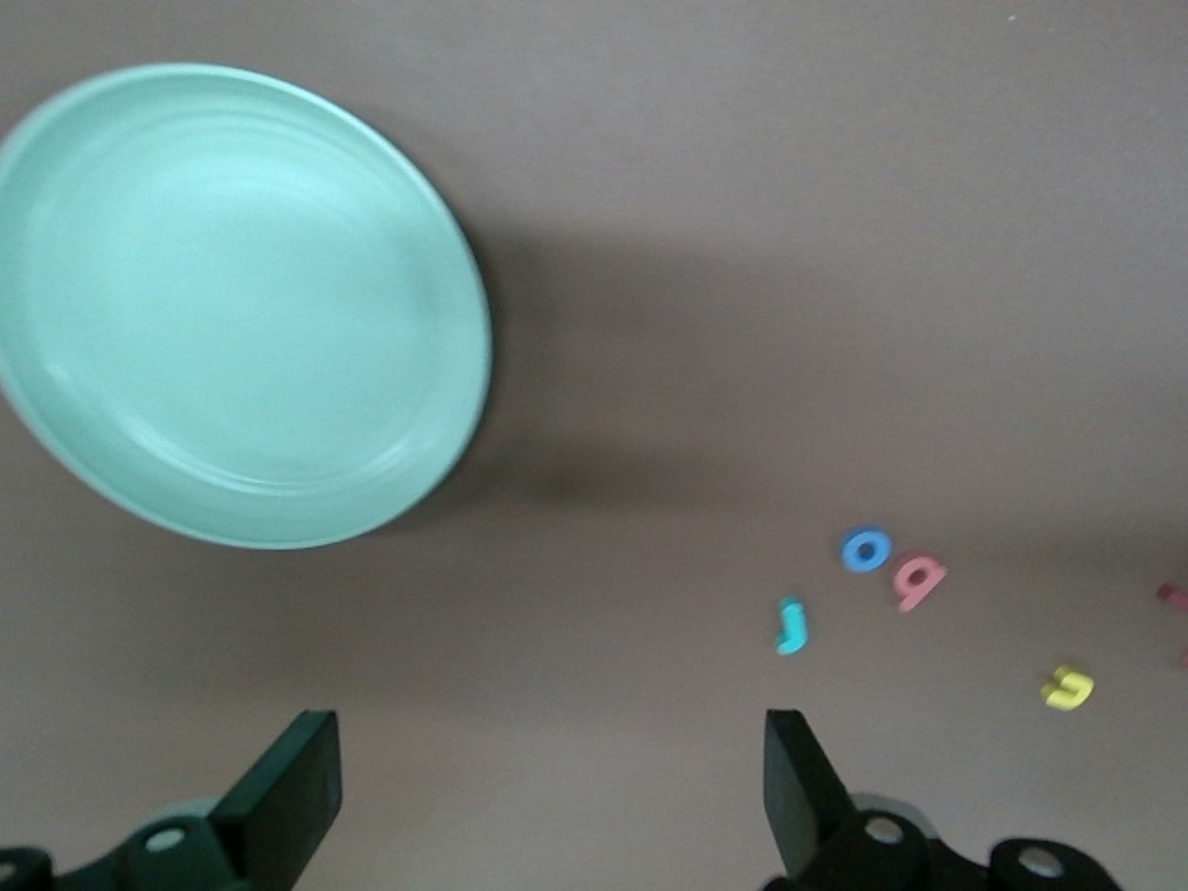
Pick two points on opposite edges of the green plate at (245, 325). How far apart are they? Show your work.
True size ≈ 19.7 cm
Edge pixels: (245, 73), (245, 544)
Size in the image = 544 − 73 = 471 px
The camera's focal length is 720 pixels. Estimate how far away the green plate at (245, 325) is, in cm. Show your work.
Depth = focal length × true size / size in the image = 720 × 19.7 / 471 = 30.1 cm
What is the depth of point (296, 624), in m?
0.38
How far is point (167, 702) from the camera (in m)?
0.39
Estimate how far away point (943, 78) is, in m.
0.30
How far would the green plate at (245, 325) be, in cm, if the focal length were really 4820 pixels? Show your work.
Depth = focal length × true size / size in the image = 4820 × 19.7 / 471 = 201.6 cm
